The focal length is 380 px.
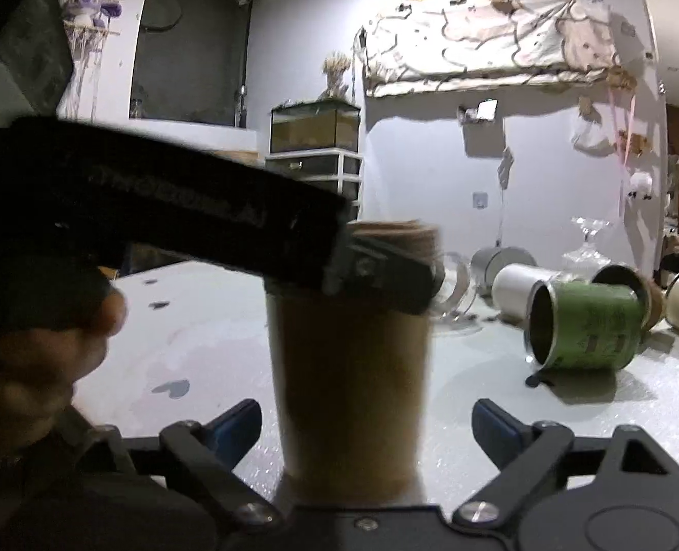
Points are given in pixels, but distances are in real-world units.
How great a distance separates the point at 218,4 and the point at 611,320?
1941 mm

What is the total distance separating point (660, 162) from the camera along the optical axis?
87.9 cm

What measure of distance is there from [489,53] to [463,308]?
43.95 inches

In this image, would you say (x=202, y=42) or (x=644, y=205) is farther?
(x=202, y=42)

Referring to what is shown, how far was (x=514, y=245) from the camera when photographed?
1214 mm

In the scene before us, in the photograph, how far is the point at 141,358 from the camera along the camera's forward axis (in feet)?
0.980

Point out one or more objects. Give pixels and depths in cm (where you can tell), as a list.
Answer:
- green mug [588, 326]: 23.3 cm
- brown cup [629, 282]
- glass stand [590, 241]
- white cup [516, 285]: 37.6 cm

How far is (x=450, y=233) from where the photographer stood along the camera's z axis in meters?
1.329

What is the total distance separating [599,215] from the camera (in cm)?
103.4

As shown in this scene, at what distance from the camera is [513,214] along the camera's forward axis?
1.197 meters

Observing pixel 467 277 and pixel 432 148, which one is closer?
pixel 467 277

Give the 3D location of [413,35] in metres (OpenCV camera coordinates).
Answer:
(0.256, -0.918, 1.216)

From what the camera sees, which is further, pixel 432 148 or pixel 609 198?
pixel 432 148

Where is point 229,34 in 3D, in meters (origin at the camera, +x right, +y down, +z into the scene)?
(-0.545, -1.166, 1.507)

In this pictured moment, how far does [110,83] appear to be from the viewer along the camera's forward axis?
1003mm

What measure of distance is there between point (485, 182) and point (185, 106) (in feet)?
3.982

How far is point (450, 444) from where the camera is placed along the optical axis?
0.188 meters

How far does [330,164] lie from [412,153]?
0.313 meters
